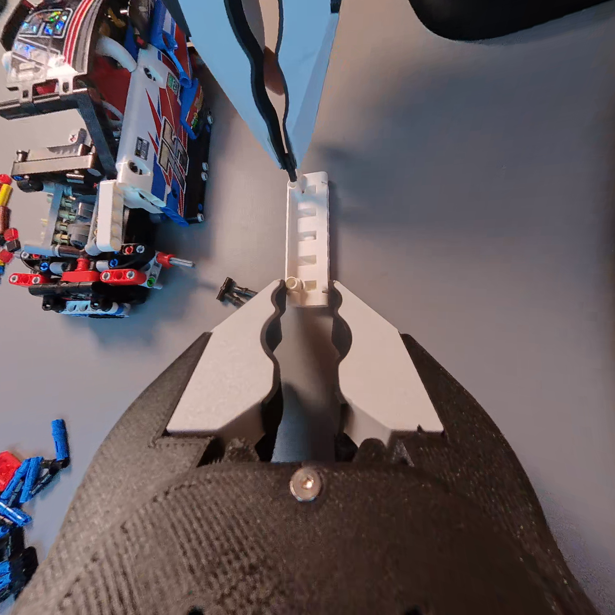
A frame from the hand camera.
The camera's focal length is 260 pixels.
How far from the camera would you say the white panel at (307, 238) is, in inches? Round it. 7
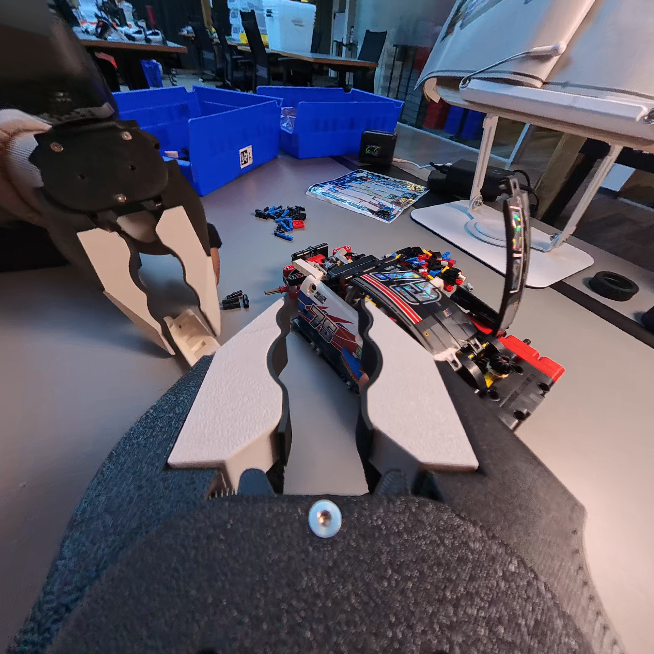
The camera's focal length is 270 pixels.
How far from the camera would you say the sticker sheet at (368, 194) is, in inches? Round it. 19
